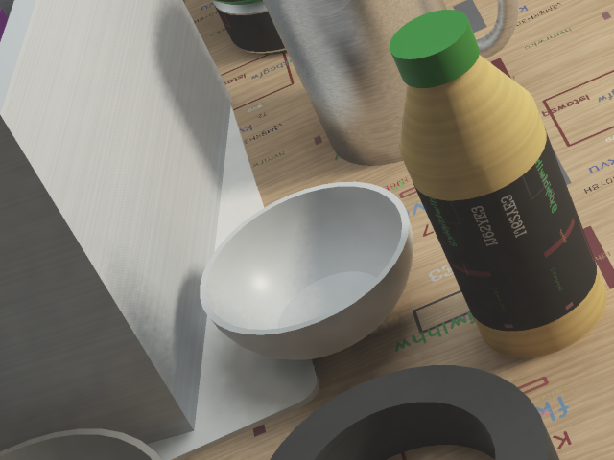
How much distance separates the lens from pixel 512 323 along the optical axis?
633 millimetres

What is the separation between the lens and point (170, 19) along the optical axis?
2.703ft

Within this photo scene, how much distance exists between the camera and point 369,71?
75.4 centimetres

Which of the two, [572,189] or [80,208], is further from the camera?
[572,189]

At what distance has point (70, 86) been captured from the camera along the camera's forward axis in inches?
26.17

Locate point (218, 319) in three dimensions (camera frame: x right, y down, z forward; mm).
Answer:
(-37, 37, 674)

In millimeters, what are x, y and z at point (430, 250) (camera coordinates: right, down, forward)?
(55, 9, 721)

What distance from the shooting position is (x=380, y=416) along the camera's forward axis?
0.618 m

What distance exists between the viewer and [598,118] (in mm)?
749

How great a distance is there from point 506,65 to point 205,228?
0.172 m

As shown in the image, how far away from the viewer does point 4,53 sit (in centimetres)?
63.0

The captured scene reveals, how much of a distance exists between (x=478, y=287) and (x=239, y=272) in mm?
132

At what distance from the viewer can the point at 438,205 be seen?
23.85 inches

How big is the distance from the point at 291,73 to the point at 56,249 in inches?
11.58

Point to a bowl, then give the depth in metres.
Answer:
(311, 271), 0.726 metres

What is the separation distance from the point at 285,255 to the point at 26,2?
6.37 inches

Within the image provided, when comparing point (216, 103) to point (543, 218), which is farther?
point (216, 103)

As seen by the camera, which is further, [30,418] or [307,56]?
[307,56]
